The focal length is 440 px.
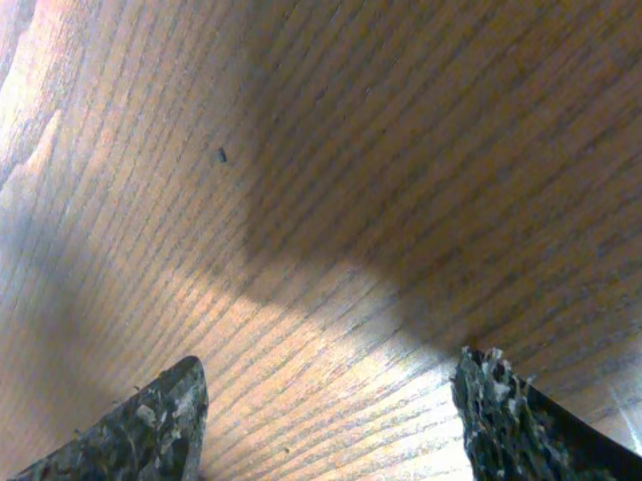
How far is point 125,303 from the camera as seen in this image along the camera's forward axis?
0.472 ft

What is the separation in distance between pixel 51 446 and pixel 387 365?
0.643 feet

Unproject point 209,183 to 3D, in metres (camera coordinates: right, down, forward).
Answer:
(-0.028, -0.014, 0.109)

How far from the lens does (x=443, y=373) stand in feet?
0.315

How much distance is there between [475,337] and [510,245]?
22mm

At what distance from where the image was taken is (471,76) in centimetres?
7.4

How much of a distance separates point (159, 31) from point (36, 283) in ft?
0.381

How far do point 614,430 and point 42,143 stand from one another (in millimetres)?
168

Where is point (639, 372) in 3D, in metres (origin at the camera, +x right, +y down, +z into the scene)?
(0.058, 0.024, 0.077)

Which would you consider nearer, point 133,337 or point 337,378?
point 337,378

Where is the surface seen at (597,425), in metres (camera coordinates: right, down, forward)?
(0.055, 0.037, 0.084)

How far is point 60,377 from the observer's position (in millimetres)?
183

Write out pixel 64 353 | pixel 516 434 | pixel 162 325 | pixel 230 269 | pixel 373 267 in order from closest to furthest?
1. pixel 516 434
2. pixel 373 267
3. pixel 230 269
4. pixel 162 325
5. pixel 64 353

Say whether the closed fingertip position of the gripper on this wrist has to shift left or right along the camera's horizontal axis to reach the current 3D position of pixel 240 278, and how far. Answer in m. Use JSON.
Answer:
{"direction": "left", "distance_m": 0.023}

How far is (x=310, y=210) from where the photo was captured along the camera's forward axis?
9.8cm

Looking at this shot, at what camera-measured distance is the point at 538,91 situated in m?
0.070

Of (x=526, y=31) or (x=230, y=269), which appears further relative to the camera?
(x=230, y=269)

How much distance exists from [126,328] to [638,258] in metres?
0.144

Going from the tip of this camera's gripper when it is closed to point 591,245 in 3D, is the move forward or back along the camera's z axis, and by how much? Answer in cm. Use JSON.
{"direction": "back", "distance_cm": 2.1}

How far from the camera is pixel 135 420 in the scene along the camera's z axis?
0.235 ft

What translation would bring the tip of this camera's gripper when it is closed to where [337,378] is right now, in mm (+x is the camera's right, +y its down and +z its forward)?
(2, 1, 17)

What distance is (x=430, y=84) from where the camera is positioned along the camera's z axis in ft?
0.254

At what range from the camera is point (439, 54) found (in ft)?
0.246

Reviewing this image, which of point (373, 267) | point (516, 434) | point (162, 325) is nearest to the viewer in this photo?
point (516, 434)

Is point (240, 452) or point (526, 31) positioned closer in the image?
point (526, 31)

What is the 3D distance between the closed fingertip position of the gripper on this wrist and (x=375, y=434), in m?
0.026

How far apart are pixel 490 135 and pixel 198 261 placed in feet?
0.268
